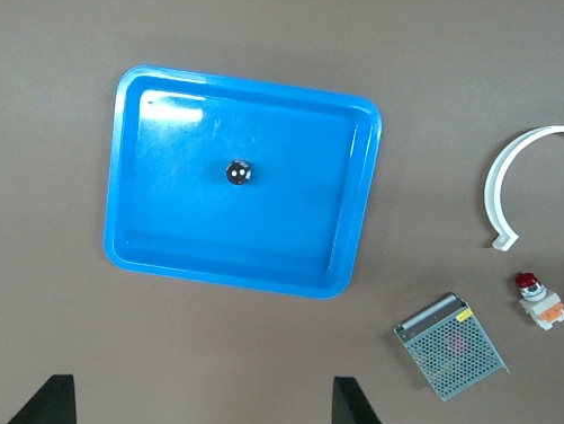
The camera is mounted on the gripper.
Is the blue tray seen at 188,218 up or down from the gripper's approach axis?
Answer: Up.
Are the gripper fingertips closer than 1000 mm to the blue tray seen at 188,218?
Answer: Yes.
